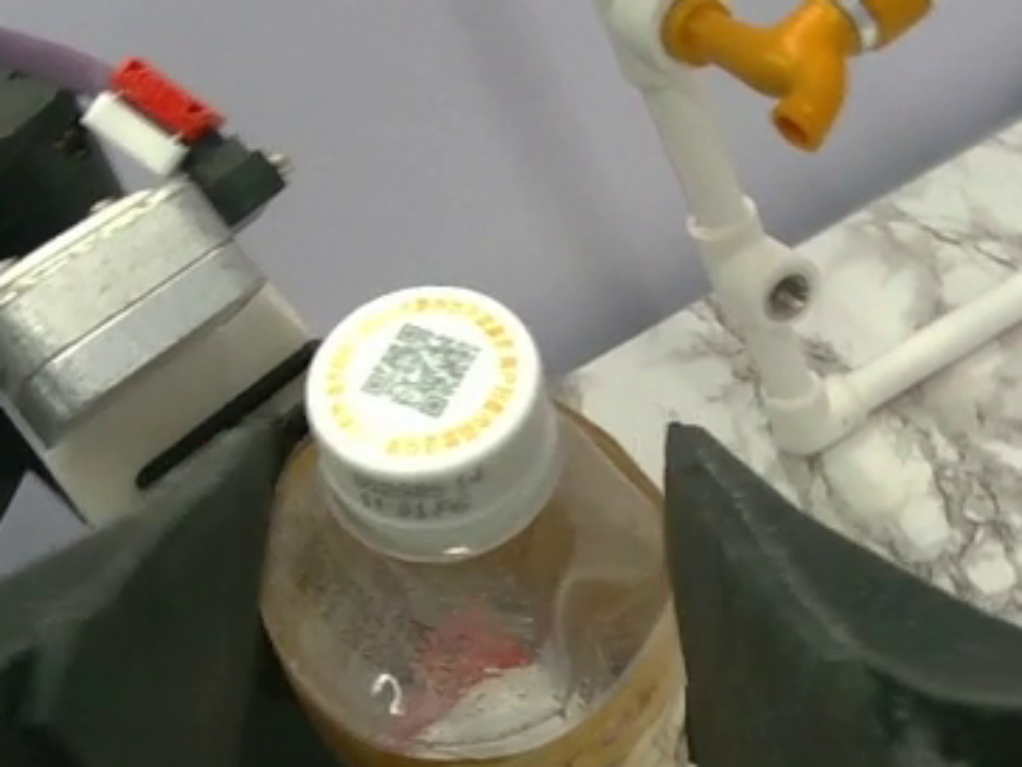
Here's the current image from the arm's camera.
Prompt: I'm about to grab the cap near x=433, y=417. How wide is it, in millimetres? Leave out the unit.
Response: 29

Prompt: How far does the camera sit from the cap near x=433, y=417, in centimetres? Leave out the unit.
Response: 13.5

